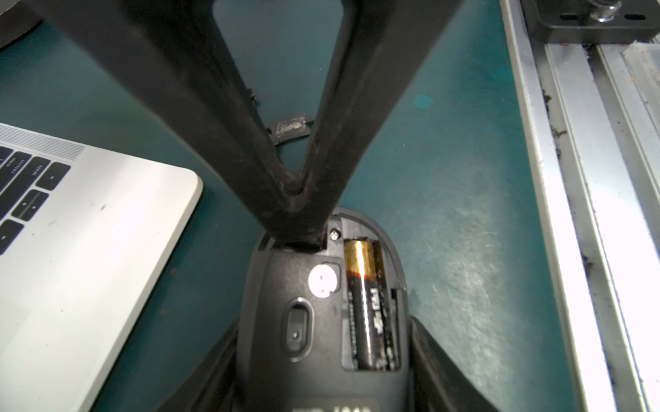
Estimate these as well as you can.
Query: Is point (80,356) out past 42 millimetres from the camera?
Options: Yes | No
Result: Yes
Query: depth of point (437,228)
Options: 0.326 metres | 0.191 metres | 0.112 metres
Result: 0.112 metres
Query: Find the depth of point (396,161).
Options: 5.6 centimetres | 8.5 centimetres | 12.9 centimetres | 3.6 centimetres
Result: 12.9 centimetres
